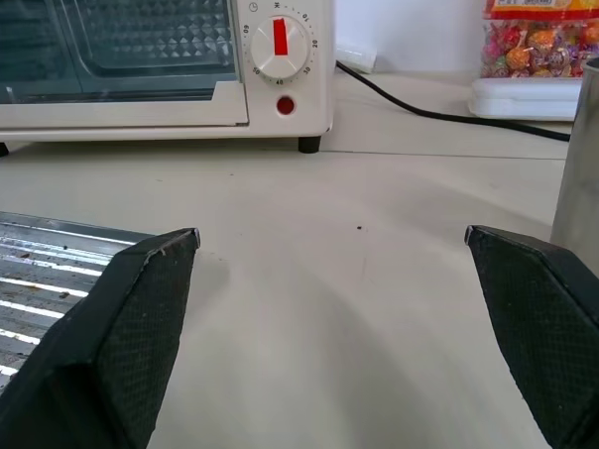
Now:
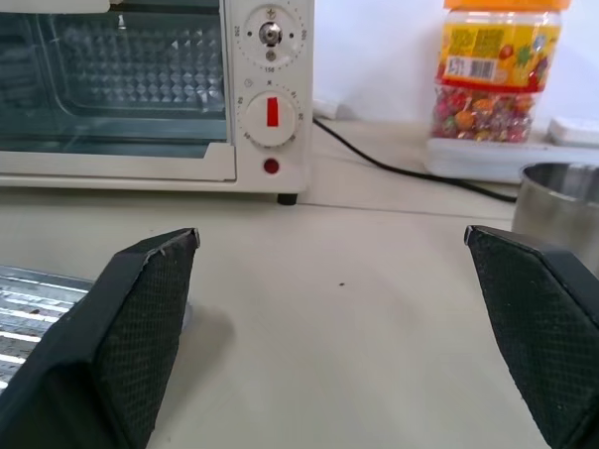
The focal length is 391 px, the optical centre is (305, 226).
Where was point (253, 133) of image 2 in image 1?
[262, 65]
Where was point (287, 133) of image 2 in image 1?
[298, 62]
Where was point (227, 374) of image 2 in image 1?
[212, 318]
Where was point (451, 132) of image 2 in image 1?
[502, 74]
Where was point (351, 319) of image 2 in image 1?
[365, 262]
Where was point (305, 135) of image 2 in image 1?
[321, 66]
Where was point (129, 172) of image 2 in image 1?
[135, 119]
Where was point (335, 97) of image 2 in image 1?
[371, 49]
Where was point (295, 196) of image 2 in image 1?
[316, 143]
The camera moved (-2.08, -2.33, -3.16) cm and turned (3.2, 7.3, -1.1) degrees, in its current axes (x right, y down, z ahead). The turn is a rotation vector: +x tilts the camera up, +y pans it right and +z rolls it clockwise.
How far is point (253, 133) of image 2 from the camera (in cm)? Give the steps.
In image 1: (262, 65)
Lens distortion: small
With the camera's turn undone = (262, 65) rotated by (-3.2, -7.3, 1.1) degrees = (215, 86)
Shift in y = 86 − 133 = -47 px
Pixels from centre = 86 − 226 = -140 px
Depth = (focal length × move down − pixels from centre × move ahead) ÷ shift = (391 × (-2.33) − (-140) × (-3.16)) ÷ (-47) = (-911.03 − 442.4) ÷ (-47) = -1353.43 ÷ (-47) = 28.8 cm
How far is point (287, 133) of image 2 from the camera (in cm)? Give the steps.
In image 1: (298, 62)
Lens distortion: small
With the camera's turn undone = (298, 62) rotated by (-3.2, -7.3, 1.1) degrees = (251, 85)
Shift in y = 85 − 133 = -48 px
Pixels from centre = 85 − 226 = -141 px
Depth = (focal length × move down − pixels from centre × move ahead) ÷ shift = (391 × (-2.33) − (-141) × (-3.16)) ÷ (-48) = (-911.03 − 445.56) ÷ (-48) = -1356.59 ÷ (-48) = 28.3 cm
